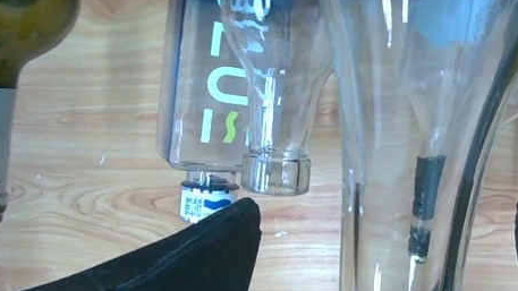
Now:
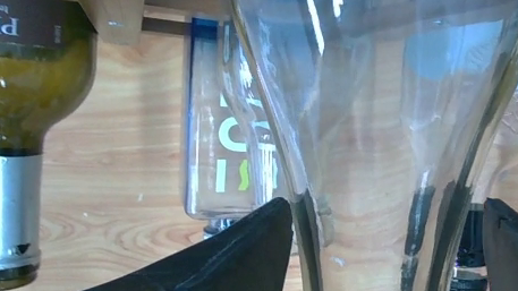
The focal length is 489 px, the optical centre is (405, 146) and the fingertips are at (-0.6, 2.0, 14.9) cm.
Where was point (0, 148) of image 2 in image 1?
out of view
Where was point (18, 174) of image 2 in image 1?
out of view
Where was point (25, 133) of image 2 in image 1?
[1, 61]
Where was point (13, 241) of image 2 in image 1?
out of view
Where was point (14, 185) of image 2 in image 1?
out of view
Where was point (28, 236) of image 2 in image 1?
out of view
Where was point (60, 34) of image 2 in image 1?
out of view
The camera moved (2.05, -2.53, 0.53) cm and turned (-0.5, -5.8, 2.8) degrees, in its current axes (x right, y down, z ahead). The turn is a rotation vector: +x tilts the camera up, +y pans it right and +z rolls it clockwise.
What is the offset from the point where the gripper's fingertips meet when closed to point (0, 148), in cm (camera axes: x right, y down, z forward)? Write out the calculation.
Match in image 1: out of view, so can't triangulate
Depth ≈ 23.1 cm
Right of the camera ≈ -19.4 cm
Down from the camera ≈ 0.1 cm
Offset = (right, down, depth) - fingertips = (-19.4, 0.1, 23.1) - (-0.6, 2.0, 14.9) = (-18.8, -1.9, 8.2) cm
Between the fingers? no
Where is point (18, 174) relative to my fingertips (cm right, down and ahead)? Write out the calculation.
Match in image 1: out of view, so can't triangulate
Depth ≈ 23.6 cm
Right of the camera ≈ -19.0 cm
Down from the camera ≈ 1.4 cm
Offset = (right, down, depth) - fingertips = (-19.0, 1.4, 23.6) - (-0.6, 2.0, 14.9) = (-18.4, -0.6, 8.7) cm
Between the fingers? no
